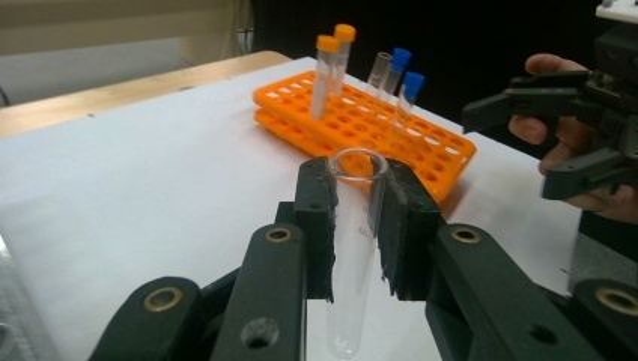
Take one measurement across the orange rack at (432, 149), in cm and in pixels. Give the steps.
Actual size ≈ 24.7 cm
Edges: (256, 90), (461, 172)
Apparent size = sqrt((461 - 256)^2 + (172 - 90)^2) = 221 px
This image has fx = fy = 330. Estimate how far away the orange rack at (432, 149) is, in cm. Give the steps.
Depth = focal length * actual size / apparent size = 330 * 24.7 / 221 = 36.9 cm
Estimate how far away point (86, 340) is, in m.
0.198
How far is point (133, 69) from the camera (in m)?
1.949
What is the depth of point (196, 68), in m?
0.568
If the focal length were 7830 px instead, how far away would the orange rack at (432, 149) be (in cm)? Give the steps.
Depth = focal length * actual size / apparent size = 7830 * 24.7 / 221 = 875.1 cm
